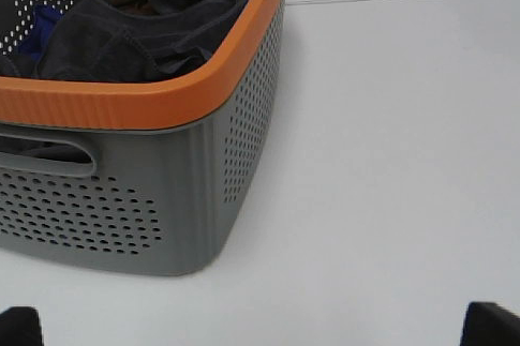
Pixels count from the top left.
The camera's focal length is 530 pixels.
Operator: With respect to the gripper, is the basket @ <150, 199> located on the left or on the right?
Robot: Left.
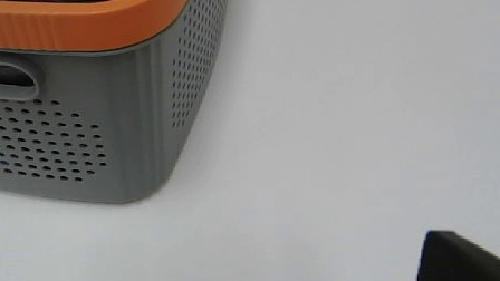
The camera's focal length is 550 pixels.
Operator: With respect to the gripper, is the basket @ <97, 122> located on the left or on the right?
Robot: Left.
